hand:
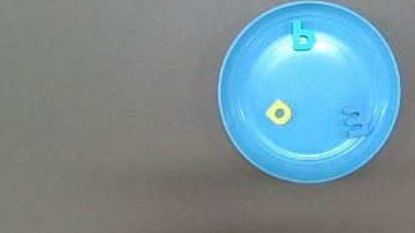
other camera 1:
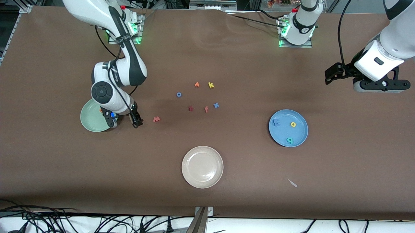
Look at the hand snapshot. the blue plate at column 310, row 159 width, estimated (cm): 19.8
